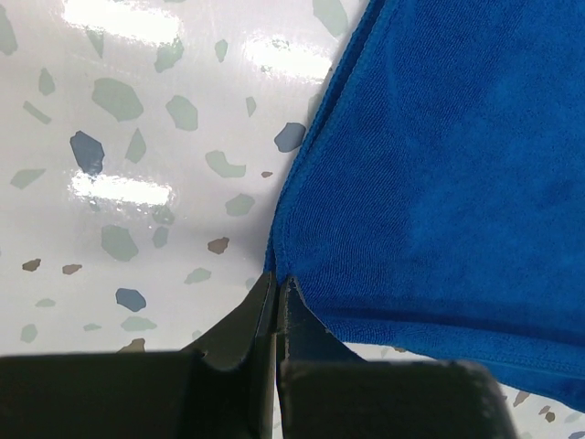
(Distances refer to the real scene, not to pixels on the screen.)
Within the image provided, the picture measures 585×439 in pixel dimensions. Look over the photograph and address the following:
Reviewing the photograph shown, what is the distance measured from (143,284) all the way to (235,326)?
4.29 inches

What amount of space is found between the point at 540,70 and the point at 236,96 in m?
0.152

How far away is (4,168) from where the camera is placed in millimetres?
148

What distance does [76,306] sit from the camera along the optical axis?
0.578 feet

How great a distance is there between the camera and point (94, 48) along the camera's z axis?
0.459 ft

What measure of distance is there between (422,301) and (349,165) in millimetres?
98

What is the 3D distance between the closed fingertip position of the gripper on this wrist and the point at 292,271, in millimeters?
41

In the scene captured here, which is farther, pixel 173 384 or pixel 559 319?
pixel 559 319

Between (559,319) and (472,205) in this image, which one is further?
(559,319)

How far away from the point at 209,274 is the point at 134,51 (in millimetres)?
107

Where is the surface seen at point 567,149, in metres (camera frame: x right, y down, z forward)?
(0.149, -0.040, 0.195)

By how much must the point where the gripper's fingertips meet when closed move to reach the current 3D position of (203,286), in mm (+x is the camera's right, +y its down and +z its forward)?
(-41, 9, 38)

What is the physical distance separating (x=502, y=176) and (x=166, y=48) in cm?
18.0

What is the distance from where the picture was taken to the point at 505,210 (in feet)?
0.670

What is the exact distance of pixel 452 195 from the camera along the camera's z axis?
0.194m

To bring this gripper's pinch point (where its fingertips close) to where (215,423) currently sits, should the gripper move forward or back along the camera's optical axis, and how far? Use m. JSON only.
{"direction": "back", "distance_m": 0.100}

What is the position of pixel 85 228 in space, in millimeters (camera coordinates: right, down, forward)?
(-99, 3, 164)

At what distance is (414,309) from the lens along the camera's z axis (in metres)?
0.216

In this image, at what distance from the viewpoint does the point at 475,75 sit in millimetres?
173

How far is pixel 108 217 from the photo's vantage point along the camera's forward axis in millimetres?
164

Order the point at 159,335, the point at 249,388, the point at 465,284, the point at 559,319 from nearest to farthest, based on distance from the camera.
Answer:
the point at 249,388 < the point at 159,335 < the point at 465,284 < the point at 559,319

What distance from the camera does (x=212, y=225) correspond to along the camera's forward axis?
0.575ft

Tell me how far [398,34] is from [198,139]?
0.102 metres

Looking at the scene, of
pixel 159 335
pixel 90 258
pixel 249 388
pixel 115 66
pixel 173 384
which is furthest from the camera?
pixel 159 335

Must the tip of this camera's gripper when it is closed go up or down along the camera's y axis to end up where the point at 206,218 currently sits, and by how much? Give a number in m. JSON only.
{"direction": "up", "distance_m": 0.026}

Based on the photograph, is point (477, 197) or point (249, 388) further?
point (477, 197)

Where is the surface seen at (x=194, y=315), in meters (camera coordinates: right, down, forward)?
(-0.056, 0.050, 0.191)
